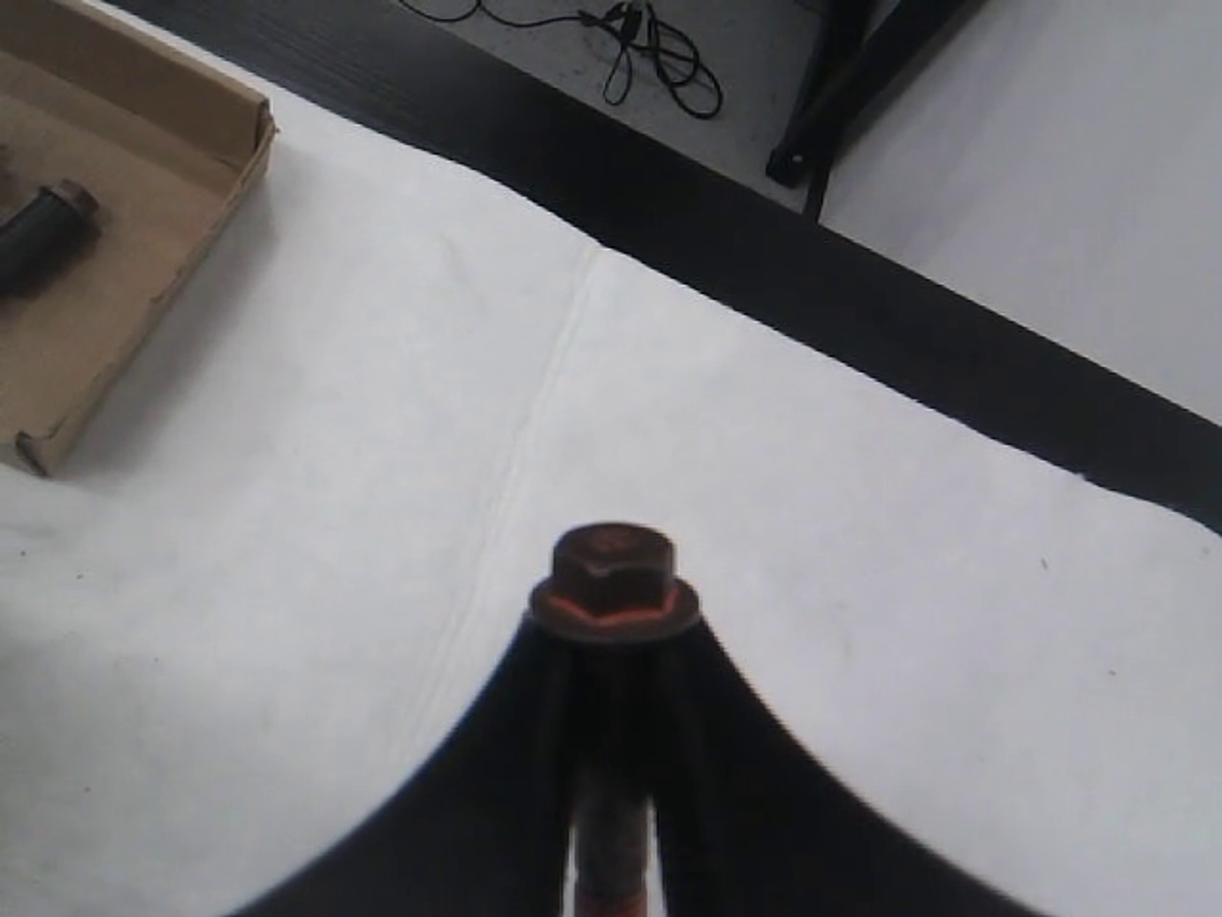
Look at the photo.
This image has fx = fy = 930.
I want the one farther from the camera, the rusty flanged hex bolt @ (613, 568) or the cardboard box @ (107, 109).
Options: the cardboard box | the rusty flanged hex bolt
the cardboard box
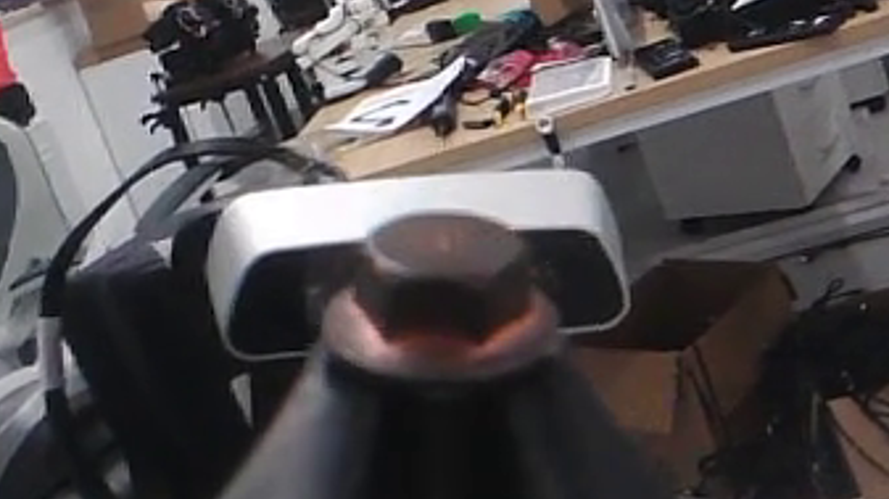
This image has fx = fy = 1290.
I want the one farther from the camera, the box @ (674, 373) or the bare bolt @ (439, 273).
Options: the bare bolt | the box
the box
